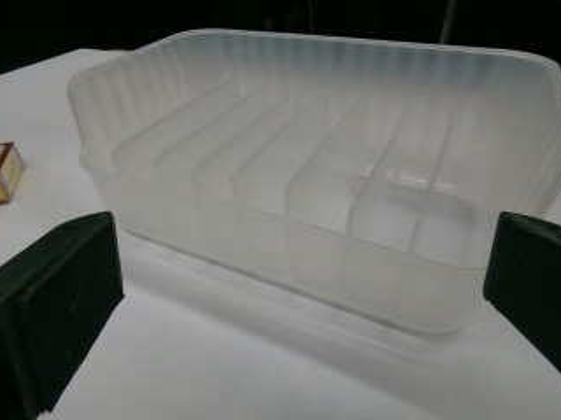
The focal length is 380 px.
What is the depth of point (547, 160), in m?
0.136
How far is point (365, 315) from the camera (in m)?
0.184
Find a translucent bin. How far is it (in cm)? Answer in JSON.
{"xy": [321, 160], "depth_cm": 19.7}
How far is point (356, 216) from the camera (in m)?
0.156
